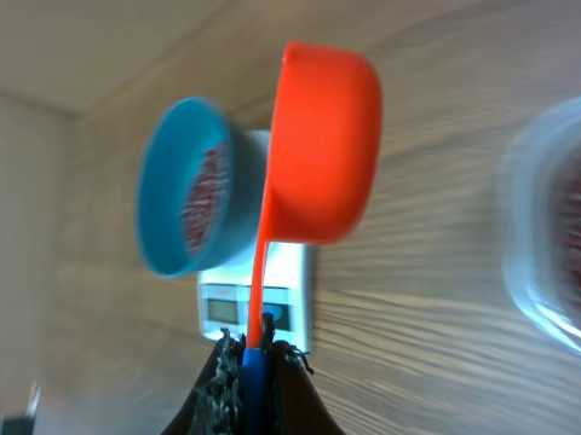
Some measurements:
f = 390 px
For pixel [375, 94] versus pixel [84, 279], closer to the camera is pixel [375, 94].
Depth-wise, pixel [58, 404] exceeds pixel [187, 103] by 43 centimeters.
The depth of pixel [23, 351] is 92 centimeters.
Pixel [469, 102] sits 28 centimeters from the camera.
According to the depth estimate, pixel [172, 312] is 52 centimeters from the camera.
